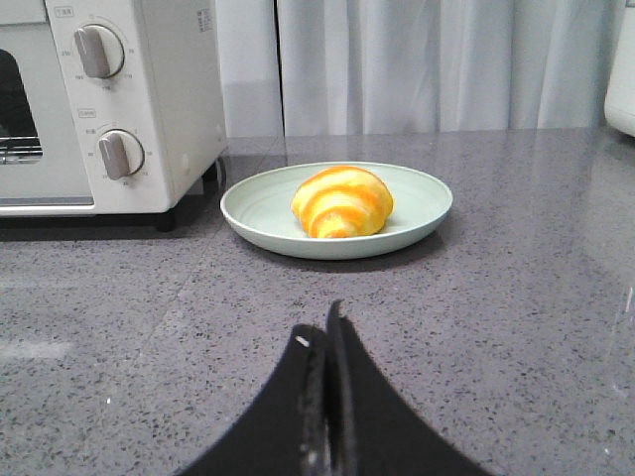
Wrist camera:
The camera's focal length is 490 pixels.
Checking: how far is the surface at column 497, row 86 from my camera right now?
~71.0 cm.
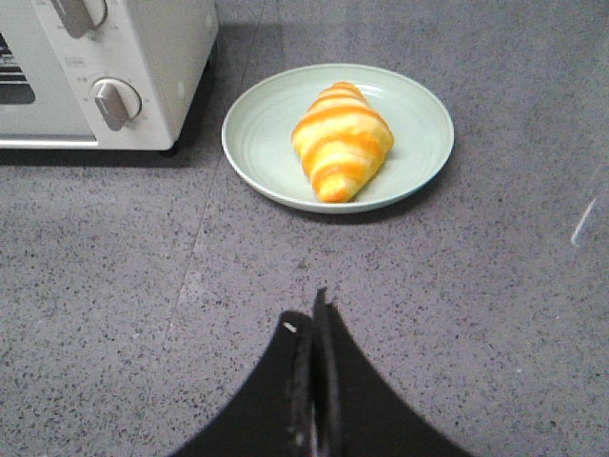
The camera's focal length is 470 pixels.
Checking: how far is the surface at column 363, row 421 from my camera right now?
~6.9 cm.
